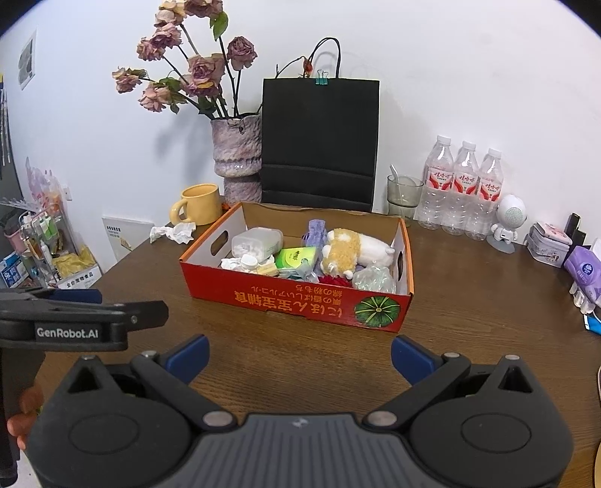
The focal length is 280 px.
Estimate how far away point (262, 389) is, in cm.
30.1
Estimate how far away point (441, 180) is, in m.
0.54
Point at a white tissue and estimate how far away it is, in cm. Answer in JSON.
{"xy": [182, 231], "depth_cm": 58.4}
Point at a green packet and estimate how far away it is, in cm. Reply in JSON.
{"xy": [289, 258], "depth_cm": 46.2}
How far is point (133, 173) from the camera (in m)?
0.91
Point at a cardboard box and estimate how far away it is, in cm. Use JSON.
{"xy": [345, 305], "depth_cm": 35.6}
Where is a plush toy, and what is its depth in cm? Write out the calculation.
Pixel: (341, 251)
Endpoints: (322, 248), (358, 257)
Size in the image = √((358 - 322)² + (257 - 248)²) = 37 px
Physical size ≈ 5.8 cm
Distance = focal length · physical size / size in the image = 280 · 5.8 / 37 = 43.9 cm
